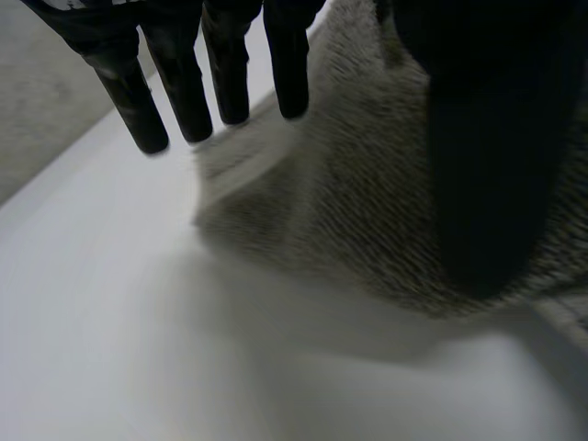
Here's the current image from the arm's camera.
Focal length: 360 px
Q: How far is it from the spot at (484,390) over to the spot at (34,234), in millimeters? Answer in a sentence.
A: In the real scene, the spot at (484,390) and the spot at (34,234) are separated by 449 mm, point to point.
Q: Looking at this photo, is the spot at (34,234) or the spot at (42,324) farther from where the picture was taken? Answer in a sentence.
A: Between the spot at (34,234) and the spot at (42,324), the one lying at greater depth is the spot at (34,234).
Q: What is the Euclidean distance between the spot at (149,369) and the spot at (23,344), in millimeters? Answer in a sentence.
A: In the real scene, the spot at (149,369) and the spot at (23,344) are separated by 127 mm, point to point.
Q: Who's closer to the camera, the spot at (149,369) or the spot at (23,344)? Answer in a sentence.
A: In the comparison between the spot at (149,369) and the spot at (23,344), the closer to the camera is the spot at (149,369).
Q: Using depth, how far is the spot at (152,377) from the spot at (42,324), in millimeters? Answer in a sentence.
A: Going straight from the spot at (152,377) to the spot at (42,324) covers 128 mm.
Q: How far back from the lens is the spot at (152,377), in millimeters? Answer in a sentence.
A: The estimated depth of the spot at (152,377) from the camera is 213 mm.
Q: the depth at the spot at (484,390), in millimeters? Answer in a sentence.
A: The depth of the spot at (484,390) is 164 mm.
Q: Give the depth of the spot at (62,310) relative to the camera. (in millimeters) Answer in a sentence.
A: The camera's distance to the spot at (62,310) comes out to 281 mm.
